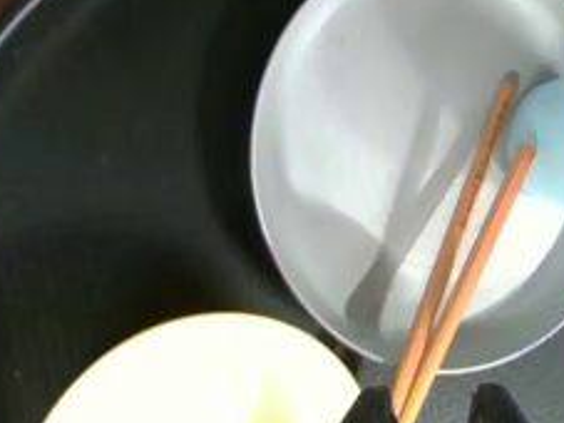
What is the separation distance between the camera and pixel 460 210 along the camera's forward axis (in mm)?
349

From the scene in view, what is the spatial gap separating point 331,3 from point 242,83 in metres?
0.049

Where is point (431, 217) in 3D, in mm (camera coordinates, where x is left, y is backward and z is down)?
(-67, -356, 3)

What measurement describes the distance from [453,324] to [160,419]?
0.119 meters

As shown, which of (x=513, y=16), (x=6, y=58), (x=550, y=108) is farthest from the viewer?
(x=513, y=16)

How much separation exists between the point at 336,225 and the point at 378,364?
0.212ft

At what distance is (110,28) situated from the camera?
0.315 m

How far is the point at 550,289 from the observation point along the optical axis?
37.0 cm

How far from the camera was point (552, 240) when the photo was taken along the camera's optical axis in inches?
14.63

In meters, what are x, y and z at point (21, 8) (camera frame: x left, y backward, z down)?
(0.086, -0.289, -0.069)

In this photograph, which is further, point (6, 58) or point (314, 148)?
point (314, 148)

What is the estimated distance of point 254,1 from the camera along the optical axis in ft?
1.079

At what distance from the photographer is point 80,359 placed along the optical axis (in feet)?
1.056

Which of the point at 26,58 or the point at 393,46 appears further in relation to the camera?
the point at 393,46

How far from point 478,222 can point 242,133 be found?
0.368 ft

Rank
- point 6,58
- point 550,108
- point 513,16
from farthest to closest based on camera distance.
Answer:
point 513,16, point 550,108, point 6,58

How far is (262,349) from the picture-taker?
0.300 m

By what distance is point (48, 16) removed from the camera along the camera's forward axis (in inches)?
11.81

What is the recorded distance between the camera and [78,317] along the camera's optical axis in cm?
32.0

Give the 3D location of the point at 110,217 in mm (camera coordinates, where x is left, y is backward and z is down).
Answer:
(62, -321, 2)

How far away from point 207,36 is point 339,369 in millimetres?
138

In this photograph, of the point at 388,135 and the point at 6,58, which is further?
the point at 388,135

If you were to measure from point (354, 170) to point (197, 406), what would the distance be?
4.36 inches
